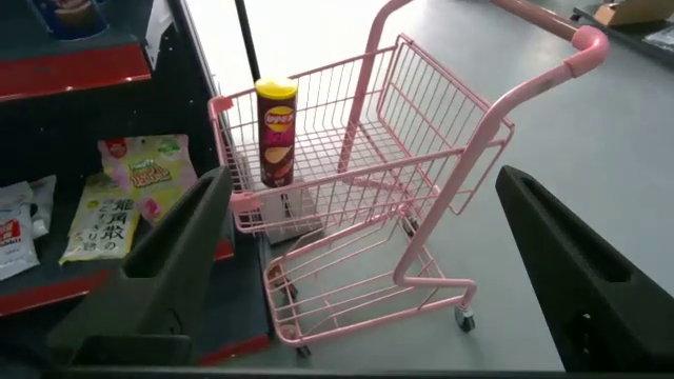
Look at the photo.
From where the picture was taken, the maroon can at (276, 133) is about 23.7 inches away.
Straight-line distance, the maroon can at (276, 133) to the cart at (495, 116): 13.7 inches.
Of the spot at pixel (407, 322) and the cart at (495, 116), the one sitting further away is the spot at pixel (407, 322).
